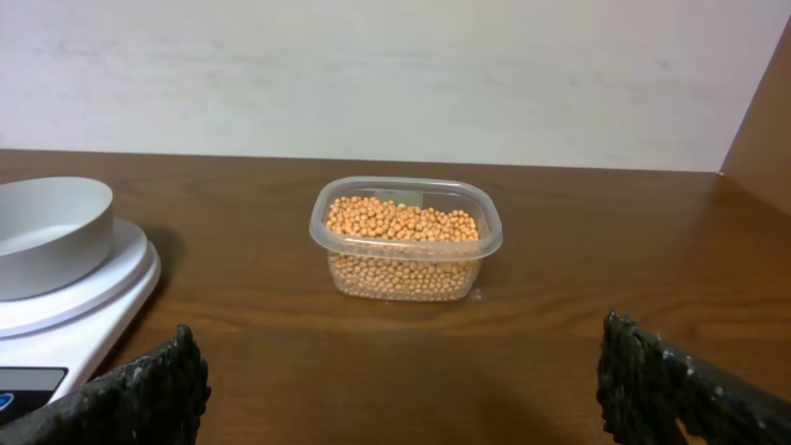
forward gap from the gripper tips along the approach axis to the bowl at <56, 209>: 24cm.
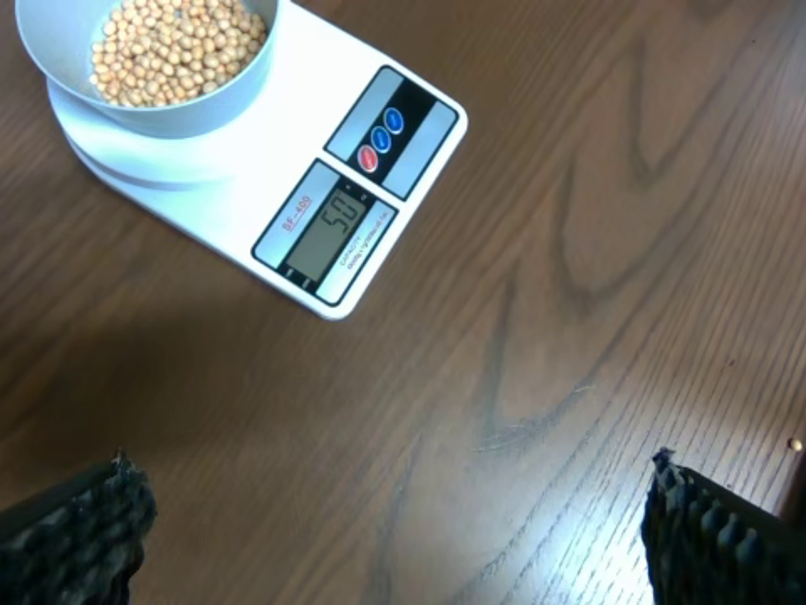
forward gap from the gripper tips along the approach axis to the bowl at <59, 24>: 22cm.
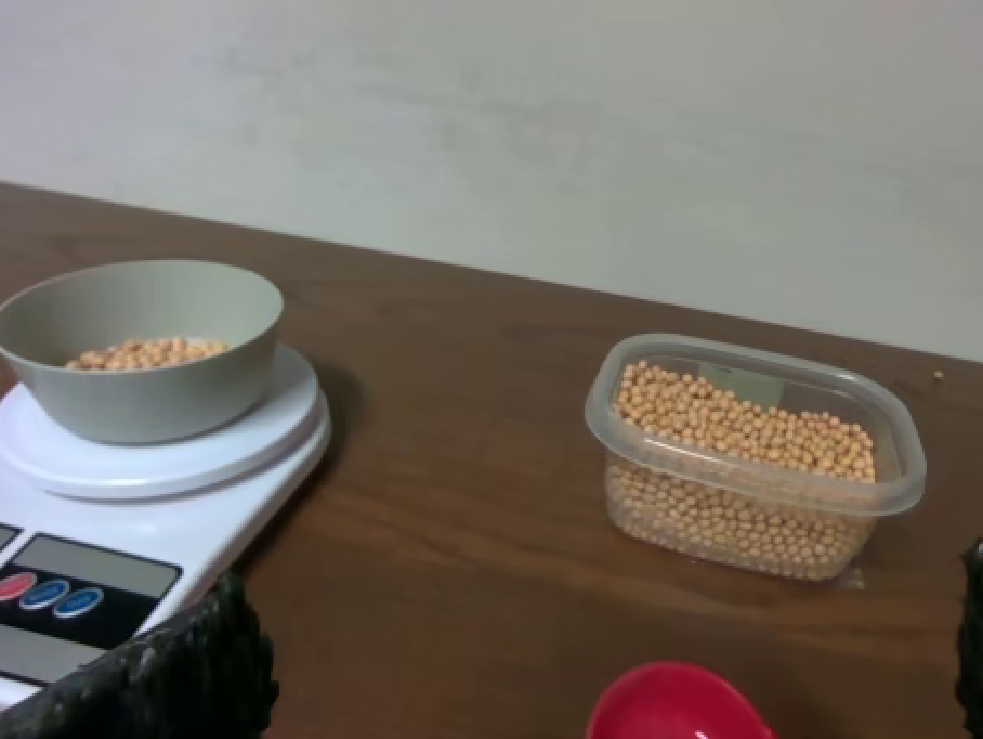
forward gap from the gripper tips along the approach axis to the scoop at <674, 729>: 11cm.
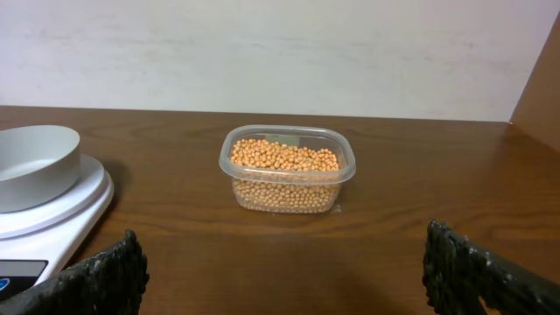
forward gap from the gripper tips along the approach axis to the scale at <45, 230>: 15cm.
